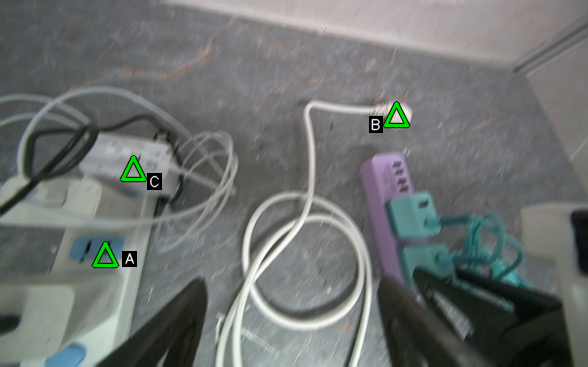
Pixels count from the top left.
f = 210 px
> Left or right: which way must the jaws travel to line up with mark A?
left
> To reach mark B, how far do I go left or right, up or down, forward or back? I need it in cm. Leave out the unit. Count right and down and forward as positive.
[15.3, -2.5, 24.3]
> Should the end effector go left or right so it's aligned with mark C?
left
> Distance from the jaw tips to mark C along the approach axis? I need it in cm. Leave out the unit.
6.9
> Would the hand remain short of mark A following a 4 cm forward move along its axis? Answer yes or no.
yes
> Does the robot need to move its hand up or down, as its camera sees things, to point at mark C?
up
